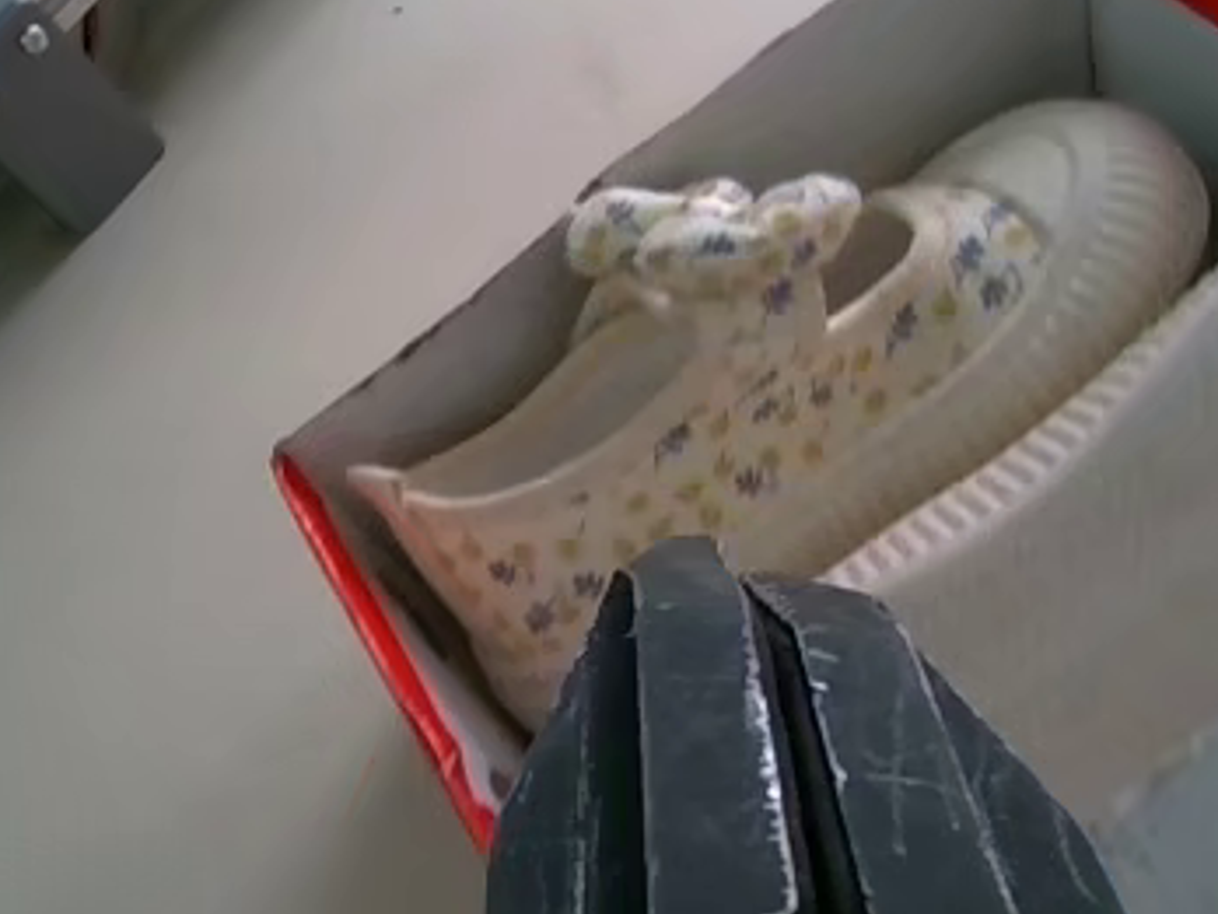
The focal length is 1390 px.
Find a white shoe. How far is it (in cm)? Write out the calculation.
Pixel: (799, 355)
Endpoints: (426, 573), (1113, 108)
Size in pixels = √((1113 - 426)² + (573 - 108)²) = 830 px
True size ≈ 15.2 cm
Distance = focal length · true size / size in pixels = 1390 · 15.2 / 830 = 25.5 cm
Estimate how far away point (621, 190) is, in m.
0.253
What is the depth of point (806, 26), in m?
0.259
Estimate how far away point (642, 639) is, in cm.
7.6
